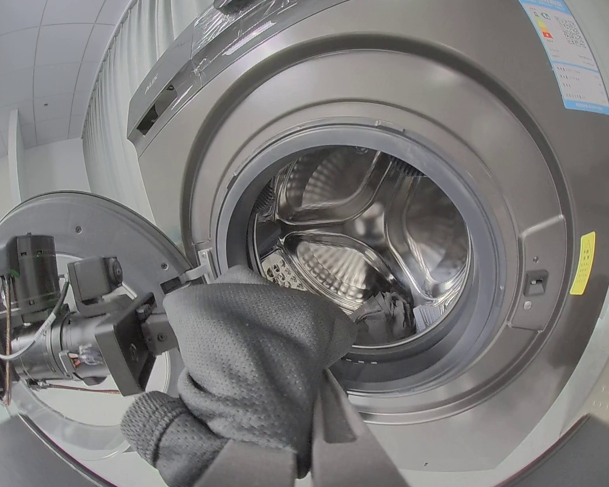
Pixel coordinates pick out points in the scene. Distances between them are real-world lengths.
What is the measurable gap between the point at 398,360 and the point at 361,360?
0.192ft

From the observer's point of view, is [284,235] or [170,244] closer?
[170,244]

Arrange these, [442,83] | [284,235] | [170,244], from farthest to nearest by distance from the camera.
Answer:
[284,235]
[170,244]
[442,83]

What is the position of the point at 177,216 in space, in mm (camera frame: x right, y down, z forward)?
(-187, -42, 275)

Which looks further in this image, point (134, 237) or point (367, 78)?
point (134, 237)

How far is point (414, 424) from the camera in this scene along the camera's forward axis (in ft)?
0.685

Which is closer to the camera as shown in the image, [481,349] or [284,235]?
[481,349]

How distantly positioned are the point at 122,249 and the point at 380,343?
411 mm

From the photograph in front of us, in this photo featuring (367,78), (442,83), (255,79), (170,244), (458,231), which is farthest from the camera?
(458,231)

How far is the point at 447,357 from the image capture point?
0.170 m

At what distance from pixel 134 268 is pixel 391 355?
375 mm

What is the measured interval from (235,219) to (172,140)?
141 mm

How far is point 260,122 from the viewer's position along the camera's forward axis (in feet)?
0.608

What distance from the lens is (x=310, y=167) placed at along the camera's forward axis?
50.1cm

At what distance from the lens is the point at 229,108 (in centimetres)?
19.0

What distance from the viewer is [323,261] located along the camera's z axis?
55.9 centimetres

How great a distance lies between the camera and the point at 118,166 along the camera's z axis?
1.520 metres

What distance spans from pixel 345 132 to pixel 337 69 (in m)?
0.055

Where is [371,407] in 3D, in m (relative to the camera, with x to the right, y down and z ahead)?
(0.100, 0.239, 0.244)

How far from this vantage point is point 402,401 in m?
0.217

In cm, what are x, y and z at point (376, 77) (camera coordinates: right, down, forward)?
(5.5, -12.7, 12.9)

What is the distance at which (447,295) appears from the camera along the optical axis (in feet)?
1.376

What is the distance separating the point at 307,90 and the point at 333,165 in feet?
1.059
